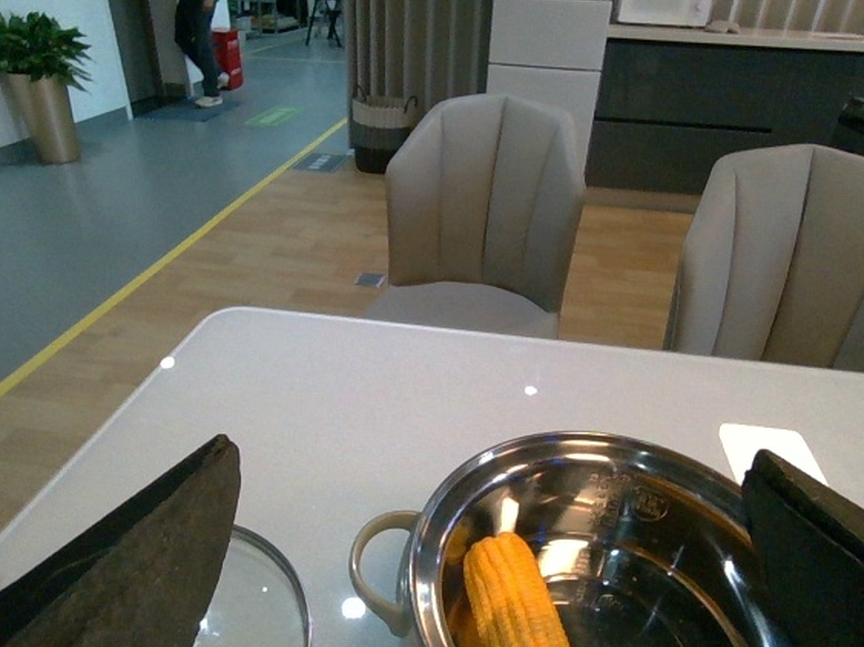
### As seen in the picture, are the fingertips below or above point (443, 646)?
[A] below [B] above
B

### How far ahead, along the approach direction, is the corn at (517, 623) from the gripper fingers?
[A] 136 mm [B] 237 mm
A

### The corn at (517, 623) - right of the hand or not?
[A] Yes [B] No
A

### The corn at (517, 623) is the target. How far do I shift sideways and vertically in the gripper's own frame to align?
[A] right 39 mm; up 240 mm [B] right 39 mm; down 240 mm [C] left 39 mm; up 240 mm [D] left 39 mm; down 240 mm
B

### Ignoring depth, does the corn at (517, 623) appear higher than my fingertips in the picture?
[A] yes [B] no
B

